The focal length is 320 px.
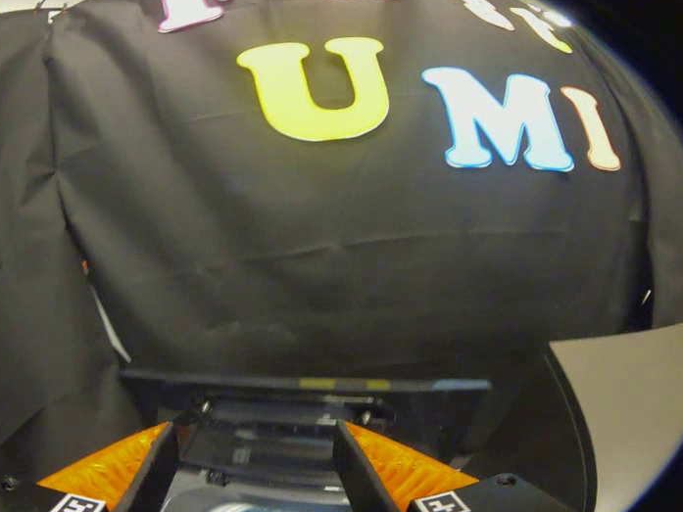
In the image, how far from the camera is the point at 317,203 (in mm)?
695

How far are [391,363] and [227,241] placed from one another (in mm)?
563

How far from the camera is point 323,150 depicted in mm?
669

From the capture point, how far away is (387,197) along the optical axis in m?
0.709

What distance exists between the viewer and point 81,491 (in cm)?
4.5

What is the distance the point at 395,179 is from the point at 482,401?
573 mm

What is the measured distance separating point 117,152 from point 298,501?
80.1 centimetres

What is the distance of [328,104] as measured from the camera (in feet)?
2.110

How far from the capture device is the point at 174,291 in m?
0.653

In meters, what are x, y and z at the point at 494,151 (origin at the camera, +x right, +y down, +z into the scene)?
(0.382, -0.298, 0.675)

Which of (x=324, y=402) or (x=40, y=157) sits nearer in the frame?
(x=324, y=402)

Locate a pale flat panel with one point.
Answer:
(645, 400)

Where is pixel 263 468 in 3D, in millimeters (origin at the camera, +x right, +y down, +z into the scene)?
(-78, 285, 291)

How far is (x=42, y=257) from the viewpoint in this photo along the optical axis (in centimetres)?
44.2

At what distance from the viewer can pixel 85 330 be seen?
51.7 cm

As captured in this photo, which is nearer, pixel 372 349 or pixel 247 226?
pixel 247 226

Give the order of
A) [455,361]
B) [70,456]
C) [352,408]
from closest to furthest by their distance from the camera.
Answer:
[352,408] → [70,456] → [455,361]

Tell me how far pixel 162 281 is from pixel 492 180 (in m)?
0.821
